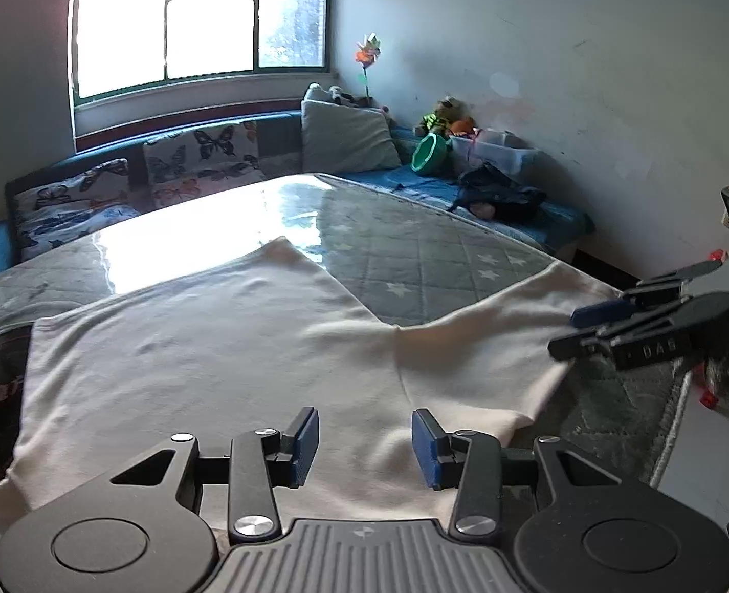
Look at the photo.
Q1. Need depth of the sofa at (280, 145) from the camera. I need it in metres.
A1. 2.03 m

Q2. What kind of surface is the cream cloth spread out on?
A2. A grey quilted cover with stars

Q3. Please identify which of the spot at (580, 73) and the grey pillow at (348, 136) is nearest the camera.
A3. The spot at (580, 73)

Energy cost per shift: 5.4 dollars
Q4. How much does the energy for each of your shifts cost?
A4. The energy costs 5.4 dollars per shift.

Q5. For this image, determine the depth of the cream long-sleeved garment at (220, 354). I need it in metres.
A5. 0.25 m

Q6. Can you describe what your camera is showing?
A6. A pale garment lies spread out in front of dark gripper jaws, with another gripper at the right and a cushioned seat, toys and a bright window behind.

Q7. Say how far the cream long-sleeved garment at (220, 354) is from the sofa at (280, 145). I need it in metres.
A7. 2.03 m

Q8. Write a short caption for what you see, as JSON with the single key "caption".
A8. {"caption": "A cream garment laid out in front of robot grippers in a room with a window"}

